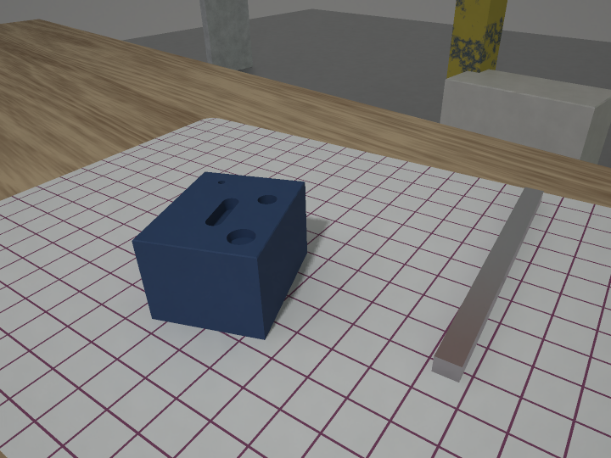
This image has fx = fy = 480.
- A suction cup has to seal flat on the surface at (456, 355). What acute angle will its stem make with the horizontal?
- ~90 deg.
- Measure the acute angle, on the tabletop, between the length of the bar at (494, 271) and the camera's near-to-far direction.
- ~33 deg.
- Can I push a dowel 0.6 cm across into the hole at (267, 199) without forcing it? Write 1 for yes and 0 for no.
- 1
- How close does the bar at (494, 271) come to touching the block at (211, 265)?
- ~7.9 cm.
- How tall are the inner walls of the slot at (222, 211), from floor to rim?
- ~0.7 cm.
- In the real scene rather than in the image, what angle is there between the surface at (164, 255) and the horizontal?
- ~90 deg.
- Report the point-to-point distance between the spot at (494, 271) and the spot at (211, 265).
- ~15.1 cm.
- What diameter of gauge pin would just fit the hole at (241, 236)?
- ~1.4 cm.
